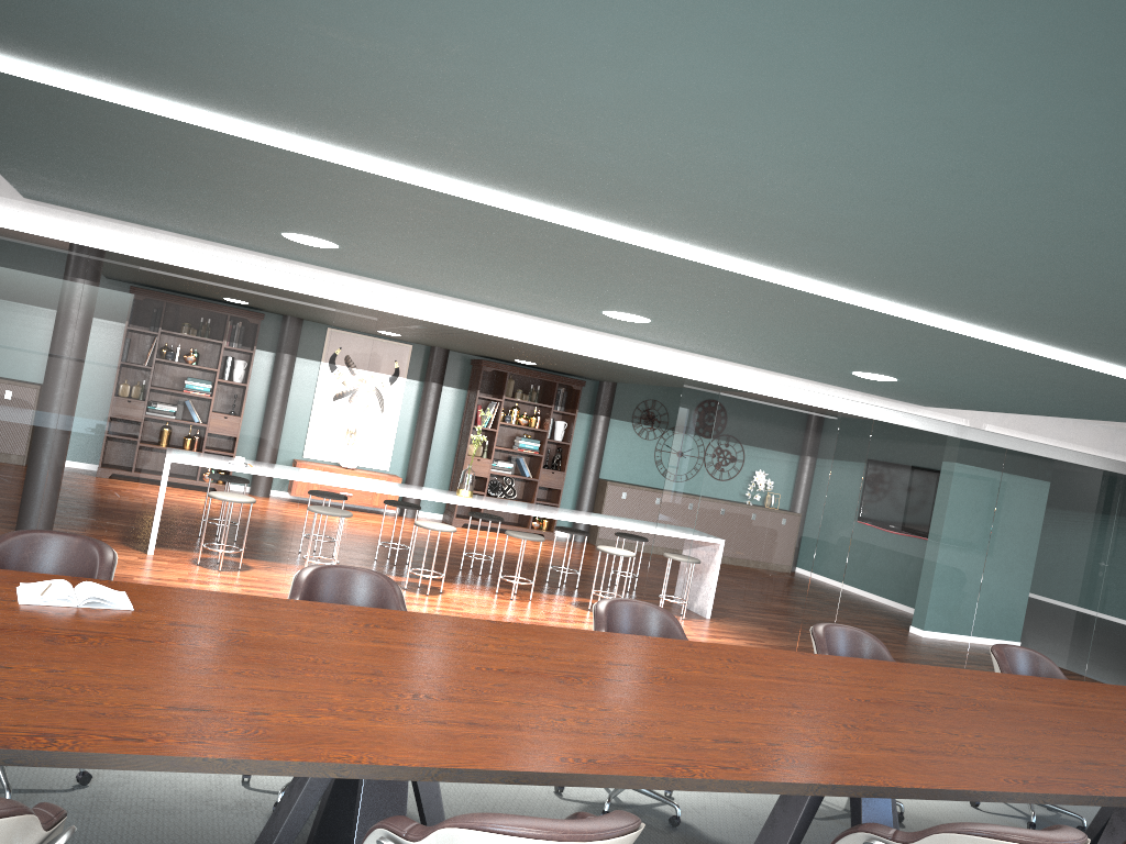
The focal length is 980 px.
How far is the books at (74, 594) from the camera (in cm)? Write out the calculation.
Endpoints: (16, 591), (128, 597)
Actual size ≈ 31.3 cm
Size in the image = √((128 − 16)² + (597 − 591)²) = 112 px
Depth = focal length × actual size ÷ size in the image = 980 × 31.3 ÷ 112 = 273.9 cm
